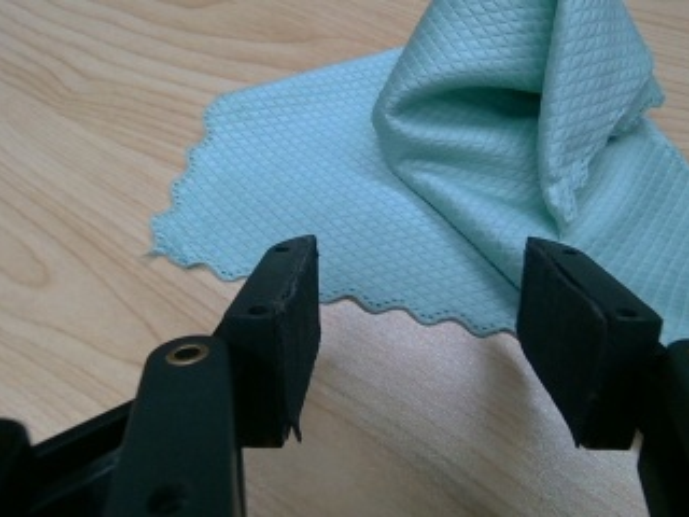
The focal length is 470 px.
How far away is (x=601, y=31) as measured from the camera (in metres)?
0.112

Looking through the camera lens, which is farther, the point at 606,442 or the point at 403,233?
the point at 403,233

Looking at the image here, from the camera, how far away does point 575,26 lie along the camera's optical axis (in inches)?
4.29

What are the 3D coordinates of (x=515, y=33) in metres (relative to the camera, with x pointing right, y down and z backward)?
(0.044, -0.058, -0.117)

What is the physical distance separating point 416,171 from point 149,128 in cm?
9.3

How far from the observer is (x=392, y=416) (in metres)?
0.106

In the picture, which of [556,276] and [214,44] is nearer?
[556,276]

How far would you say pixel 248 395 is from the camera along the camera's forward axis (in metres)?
0.073

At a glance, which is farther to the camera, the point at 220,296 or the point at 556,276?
the point at 220,296

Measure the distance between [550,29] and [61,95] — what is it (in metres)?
0.164

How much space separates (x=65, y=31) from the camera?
19.7 centimetres

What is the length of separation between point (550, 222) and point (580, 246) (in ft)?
0.033

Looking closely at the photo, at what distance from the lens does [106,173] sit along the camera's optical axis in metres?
0.153

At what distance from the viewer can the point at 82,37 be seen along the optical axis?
0.193m

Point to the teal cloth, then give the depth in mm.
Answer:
(487, 184), 133 mm

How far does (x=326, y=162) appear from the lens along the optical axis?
0.490ft

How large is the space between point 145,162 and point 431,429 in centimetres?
11.9

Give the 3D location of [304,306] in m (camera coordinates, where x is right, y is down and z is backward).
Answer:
(-0.007, 0.009, -0.085)
